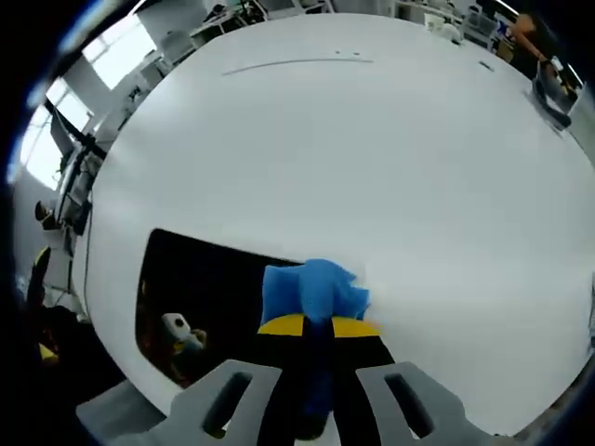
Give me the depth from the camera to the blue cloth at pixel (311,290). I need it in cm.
Around 11.1 cm.
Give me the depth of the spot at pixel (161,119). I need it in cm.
Around 27.8 cm.
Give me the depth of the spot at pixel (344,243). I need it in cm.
Around 14.5 cm.
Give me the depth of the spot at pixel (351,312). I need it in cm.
Around 11.2 cm.
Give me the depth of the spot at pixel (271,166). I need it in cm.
Around 17.8 cm.
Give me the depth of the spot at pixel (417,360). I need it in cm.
Around 10.7 cm.
